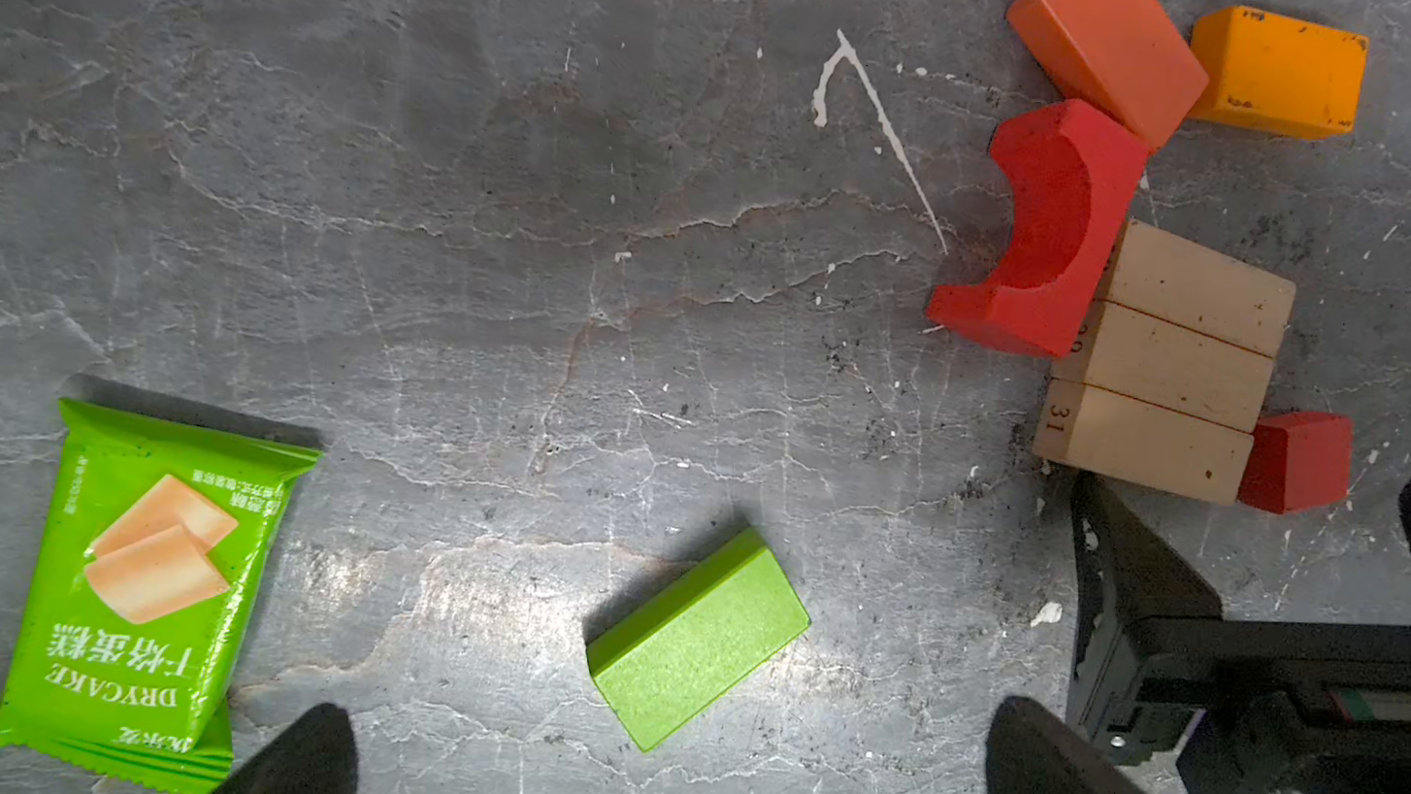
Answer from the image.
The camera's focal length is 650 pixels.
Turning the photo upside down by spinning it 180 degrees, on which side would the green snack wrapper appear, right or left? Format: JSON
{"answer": "right"}

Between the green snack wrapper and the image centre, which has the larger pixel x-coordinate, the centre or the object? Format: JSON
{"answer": "the centre"}

